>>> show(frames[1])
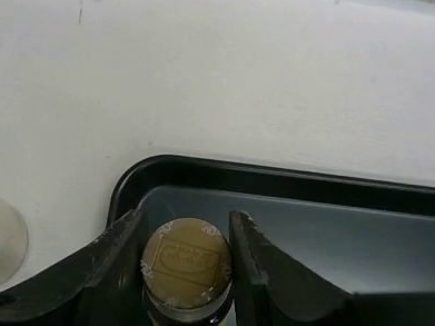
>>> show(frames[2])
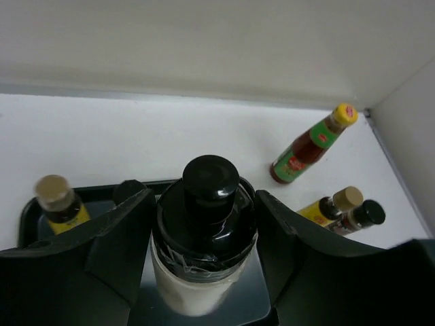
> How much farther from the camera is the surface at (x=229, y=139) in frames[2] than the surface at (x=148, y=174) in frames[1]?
21.8 cm
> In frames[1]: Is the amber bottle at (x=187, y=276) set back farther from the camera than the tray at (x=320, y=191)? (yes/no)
no
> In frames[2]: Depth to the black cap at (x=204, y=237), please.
12.2 cm
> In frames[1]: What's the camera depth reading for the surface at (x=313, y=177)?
31.2 cm
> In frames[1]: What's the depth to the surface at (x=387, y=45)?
39.0 cm
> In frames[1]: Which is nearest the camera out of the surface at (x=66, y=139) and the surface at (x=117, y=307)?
the surface at (x=117, y=307)
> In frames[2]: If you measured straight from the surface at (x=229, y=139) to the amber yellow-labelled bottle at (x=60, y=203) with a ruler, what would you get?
34.0 cm
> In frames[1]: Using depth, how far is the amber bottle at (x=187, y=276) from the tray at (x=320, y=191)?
21.3 cm
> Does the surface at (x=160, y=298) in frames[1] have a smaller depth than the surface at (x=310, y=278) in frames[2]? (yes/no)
no
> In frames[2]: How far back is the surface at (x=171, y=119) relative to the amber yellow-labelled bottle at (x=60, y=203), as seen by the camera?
26.1 cm
